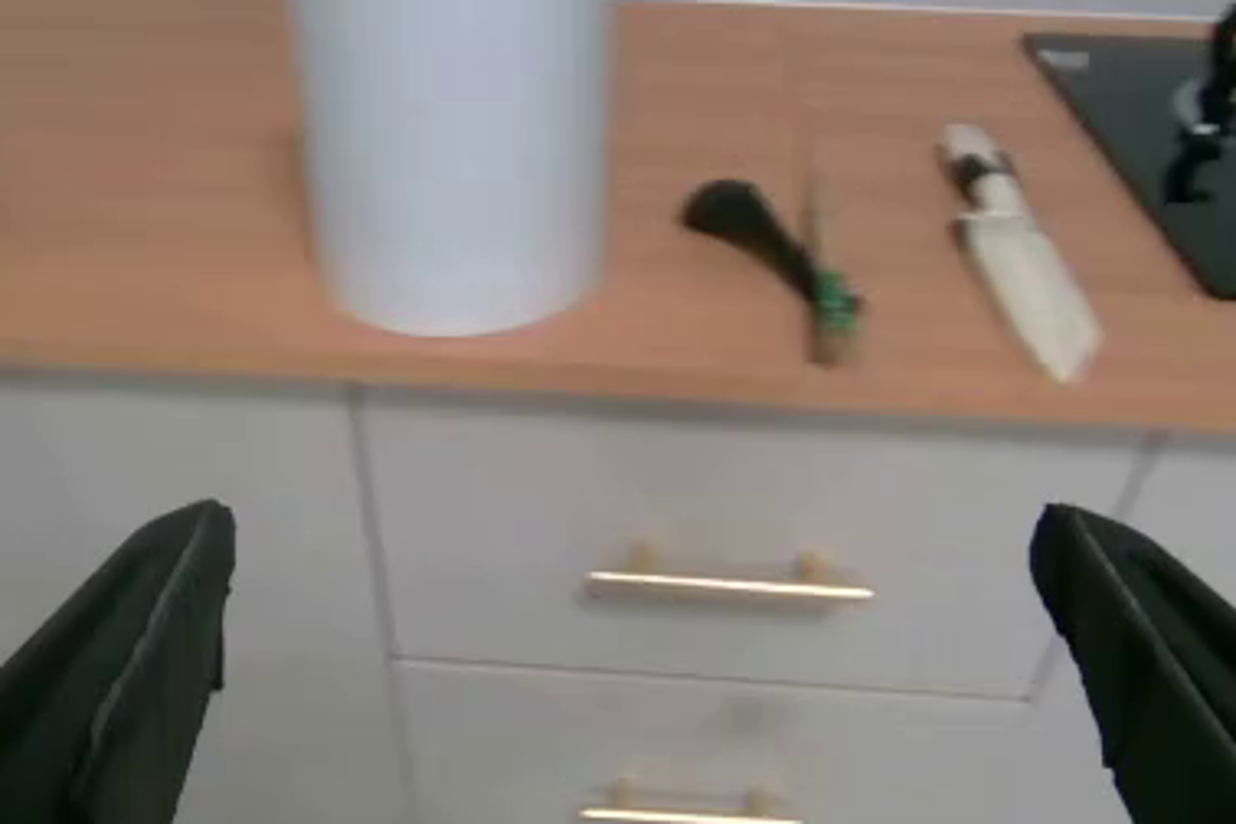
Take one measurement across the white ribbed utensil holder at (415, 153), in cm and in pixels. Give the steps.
Actual size ≈ 13.0 cm
Edges: (305, 153), (606, 153)
Size in pixels = 606 - 305 = 301 px
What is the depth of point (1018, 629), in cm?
58.6
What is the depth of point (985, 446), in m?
0.499
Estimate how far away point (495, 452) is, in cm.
52.0
